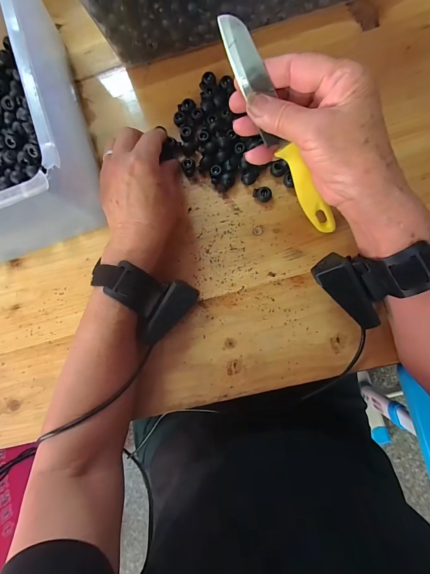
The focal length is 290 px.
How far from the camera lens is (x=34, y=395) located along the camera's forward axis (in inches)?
12.96

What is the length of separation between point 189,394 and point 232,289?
11.9 centimetres

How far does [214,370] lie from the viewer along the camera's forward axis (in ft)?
1.006

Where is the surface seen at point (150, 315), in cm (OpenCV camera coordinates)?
(-6.2, 2.7, 28.1)

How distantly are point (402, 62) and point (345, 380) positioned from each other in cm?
38.8

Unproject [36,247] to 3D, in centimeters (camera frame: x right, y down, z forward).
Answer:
(-20.5, -4.5, 33.6)

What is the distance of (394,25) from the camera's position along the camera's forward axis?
31.1 cm

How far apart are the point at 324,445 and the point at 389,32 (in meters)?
0.459

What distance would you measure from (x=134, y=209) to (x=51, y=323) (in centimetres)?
17.4

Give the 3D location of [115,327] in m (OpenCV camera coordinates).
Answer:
(-0.089, 0.036, 0.260)

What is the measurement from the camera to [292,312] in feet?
0.992

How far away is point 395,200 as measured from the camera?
7.79 inches

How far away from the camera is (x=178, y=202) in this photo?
12.69 inches

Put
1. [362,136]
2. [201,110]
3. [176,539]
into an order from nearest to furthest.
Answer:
1. [362,136]
2. [176,539]
3. [201,110]

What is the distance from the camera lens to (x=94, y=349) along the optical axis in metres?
0.255

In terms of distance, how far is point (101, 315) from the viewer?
0.849ft

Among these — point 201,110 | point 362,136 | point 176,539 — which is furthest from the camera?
point 201,110

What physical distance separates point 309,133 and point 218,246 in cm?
14.9

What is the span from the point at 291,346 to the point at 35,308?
0.288 meters

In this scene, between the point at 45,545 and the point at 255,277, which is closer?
the point at 45,545

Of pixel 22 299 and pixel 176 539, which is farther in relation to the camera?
pixel 22 299

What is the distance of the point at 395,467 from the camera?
0.942 metres
